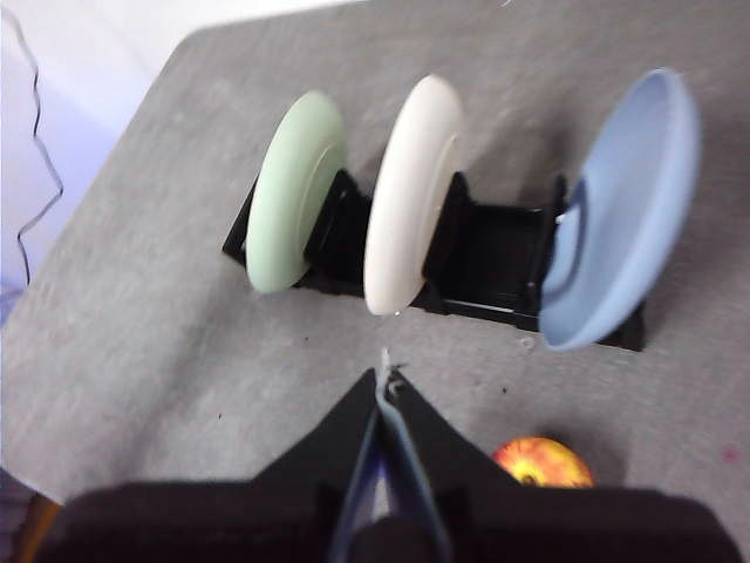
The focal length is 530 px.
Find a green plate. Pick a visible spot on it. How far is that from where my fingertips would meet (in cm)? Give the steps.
Where the fingertips would meet: at (383, 381), depth ≈ 13.4 cm
Green plate: at (306, 155), depth ≈ 43.9 cm
Ahead = object depth - fingertip depth = 43.9 - 13.4 = 30.5 cm
Right of the fingertips ≈ -6.5 cm
Down from the fingertips ≈ -12.9 cm
Total distance = √(ahead² + right² + down²) = √(30.5² + (-6.5)² + (-12.9)²) = 33.7 cm
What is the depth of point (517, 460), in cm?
35.6
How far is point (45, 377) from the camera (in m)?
0.711
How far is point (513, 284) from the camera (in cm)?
47.3
